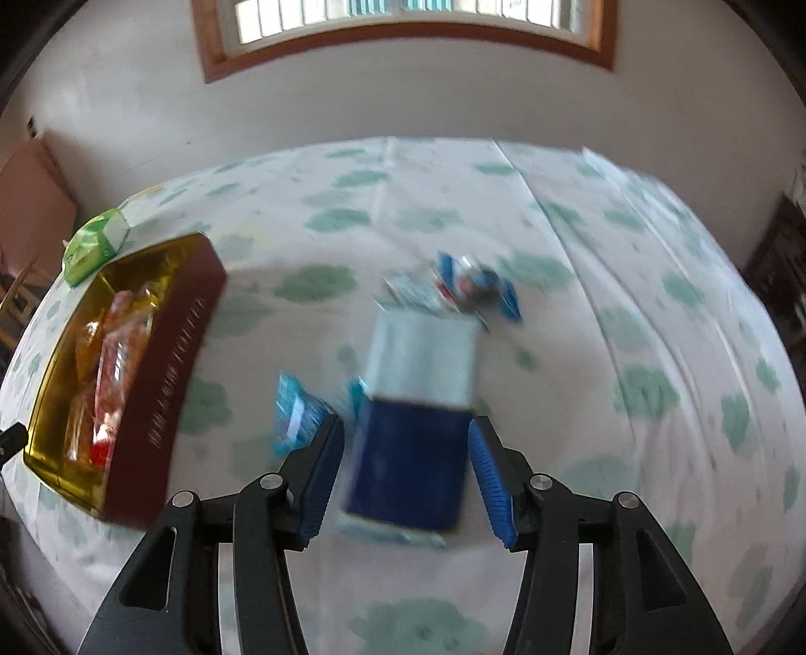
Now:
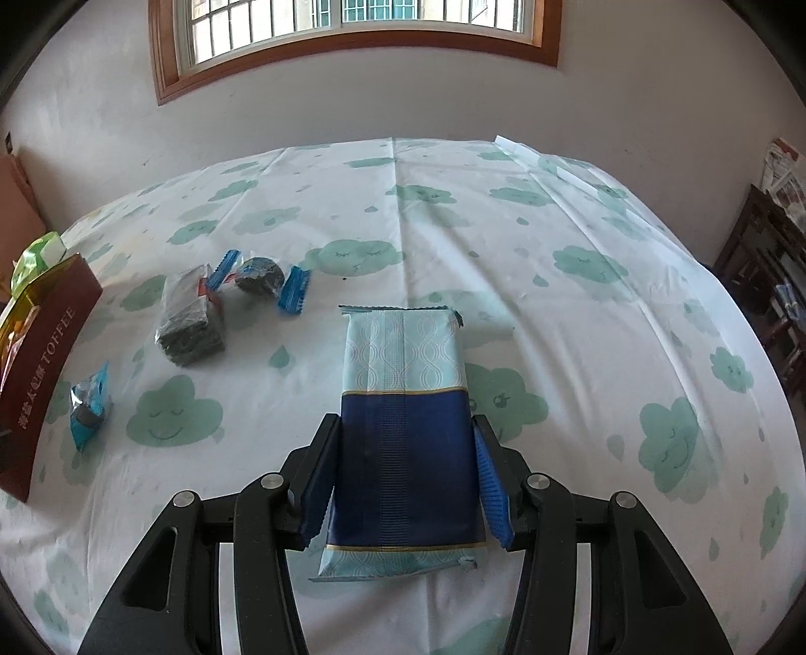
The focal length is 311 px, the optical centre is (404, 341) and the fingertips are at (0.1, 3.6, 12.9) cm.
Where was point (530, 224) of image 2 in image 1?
[641, 251]
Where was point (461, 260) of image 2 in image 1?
[615, 283]
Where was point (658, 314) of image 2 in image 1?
[725, 331]
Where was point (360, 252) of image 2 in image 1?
[541, 266]
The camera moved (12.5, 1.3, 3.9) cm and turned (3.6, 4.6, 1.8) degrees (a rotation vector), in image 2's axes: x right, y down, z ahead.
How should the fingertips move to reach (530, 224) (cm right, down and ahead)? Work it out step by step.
Match in image 1: (641, 251)
Lens distortion: too large to triangulate
Estimated depth ≈ 24.3 cm
Right of the camera ≈ 11.1 cm
Down from the camera ≈ -10.2 cm
From the fingertips = (right, down, depth) - fingertips = (11.1, -10.2, 24.3) - (0.1, 3.6, 12.9) = (11.0, -13.8, 11.4) cm
Between the fingers? no
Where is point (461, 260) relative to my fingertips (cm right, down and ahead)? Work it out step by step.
Match in image 1: (615, 283)
Lens distortion: too large to triangulate
Estimated depth ≈ 20.4 cm
Right of the camera ≈ 3.9 cm
Down from the camera ≈ -5.5 cm
From the fingertips = (right, down, depth) - fingertips = (3.9, -5.5, 20.4) - (0.1, 3.6, 12.9) = (3.8, -9.1, 7.5) cm
Between the fingers? no
